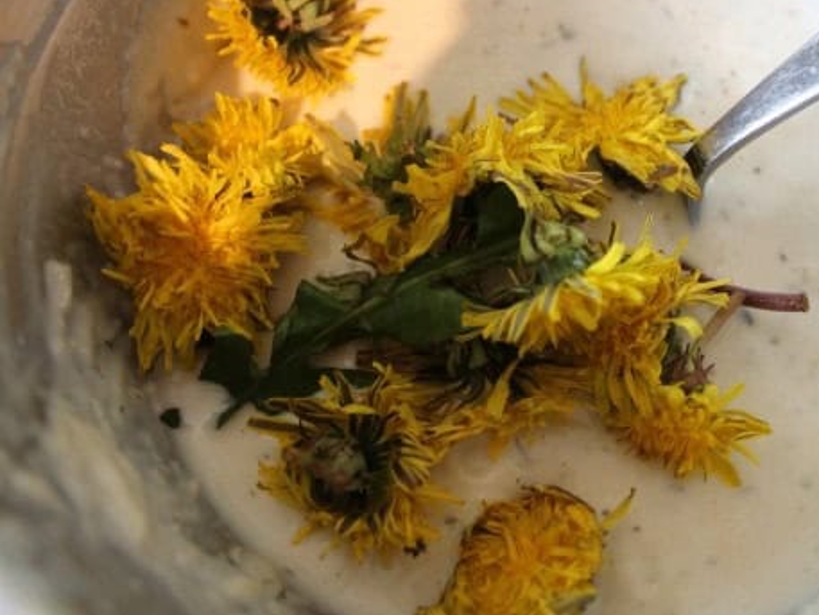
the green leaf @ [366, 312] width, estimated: 1.7 centimeters.
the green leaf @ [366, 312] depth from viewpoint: 30.8 centimeters.
